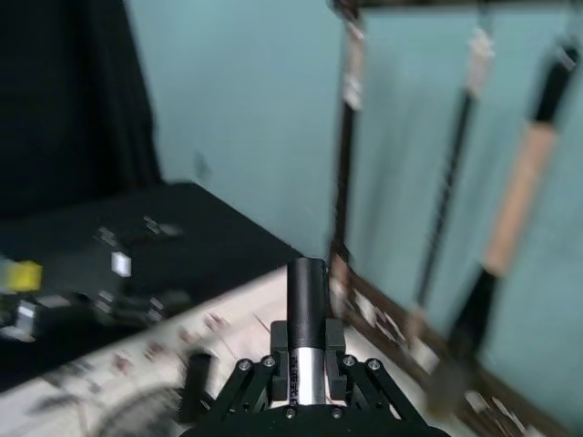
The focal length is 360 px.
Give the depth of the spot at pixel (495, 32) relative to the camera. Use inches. 11.1in
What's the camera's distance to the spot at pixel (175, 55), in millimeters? 702mm
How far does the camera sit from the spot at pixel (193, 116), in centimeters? 72.1cm
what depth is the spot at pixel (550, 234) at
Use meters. 0.292m
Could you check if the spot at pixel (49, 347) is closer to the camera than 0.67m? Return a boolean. true
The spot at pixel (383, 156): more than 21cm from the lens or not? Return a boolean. true
